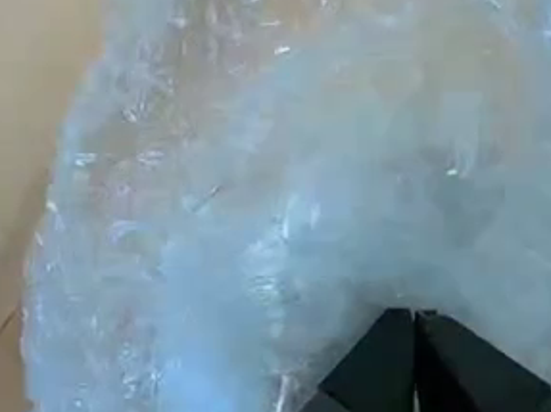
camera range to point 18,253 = 22 cm.
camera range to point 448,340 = 9 cm.
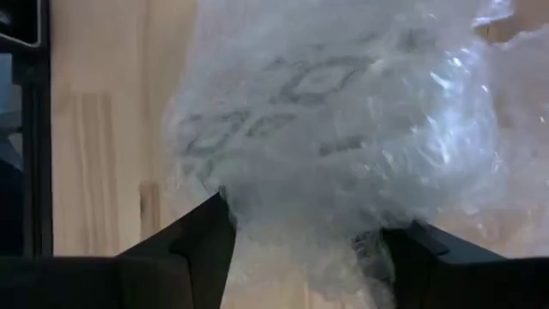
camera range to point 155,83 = 16 cm.
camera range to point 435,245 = 6 cm.
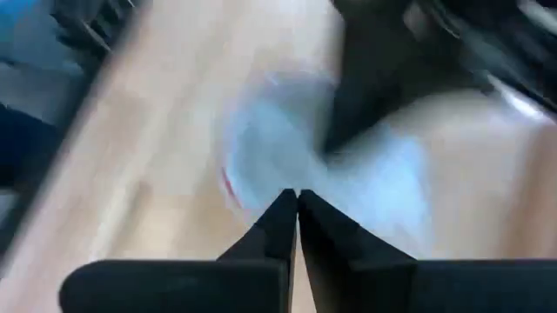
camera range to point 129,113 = 22 cm.
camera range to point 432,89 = 10 cm.
